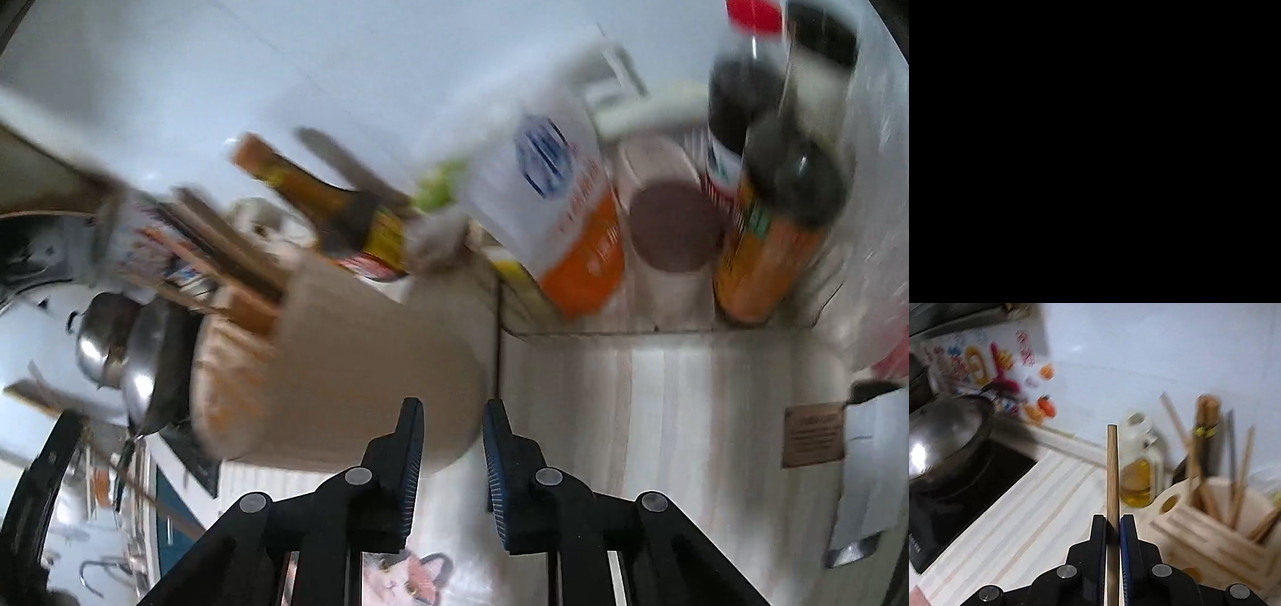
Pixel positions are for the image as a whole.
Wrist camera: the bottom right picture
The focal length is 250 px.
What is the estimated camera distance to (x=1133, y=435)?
0.385 m

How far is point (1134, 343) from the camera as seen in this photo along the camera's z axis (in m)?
0.366

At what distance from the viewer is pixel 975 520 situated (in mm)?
494

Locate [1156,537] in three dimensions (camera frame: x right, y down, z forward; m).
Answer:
(0.054, 0.073, 0.209)

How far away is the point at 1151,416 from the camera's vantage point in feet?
1.432

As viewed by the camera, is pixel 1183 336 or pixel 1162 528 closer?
pixel 1162 528

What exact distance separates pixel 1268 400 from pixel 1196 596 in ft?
1.109

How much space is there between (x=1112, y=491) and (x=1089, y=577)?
61 mm

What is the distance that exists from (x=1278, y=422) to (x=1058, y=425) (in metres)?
0.477

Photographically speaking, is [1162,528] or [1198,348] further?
[1198,348]

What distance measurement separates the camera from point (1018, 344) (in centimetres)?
51.6

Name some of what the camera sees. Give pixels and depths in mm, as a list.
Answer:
- single wooden chopstick (1112, 476): 133 mm
- oil jug (1142, 468): 418 mm
- wooden utensil holder (1215, 538): 198 mm
- black cooktop (953, 505): 524 mm
- dark bottle (1203, 439): 329 mm
- wok (932, 444): 466 mm

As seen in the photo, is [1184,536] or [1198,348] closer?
[1184,536]

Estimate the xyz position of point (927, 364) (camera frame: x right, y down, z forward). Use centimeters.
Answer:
(-79.1, -41.5, 93.4)

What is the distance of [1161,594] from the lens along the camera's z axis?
6.7cm

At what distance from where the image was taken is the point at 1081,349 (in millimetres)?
433

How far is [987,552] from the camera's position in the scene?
17.01 inches

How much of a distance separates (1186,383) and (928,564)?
1.969 feet
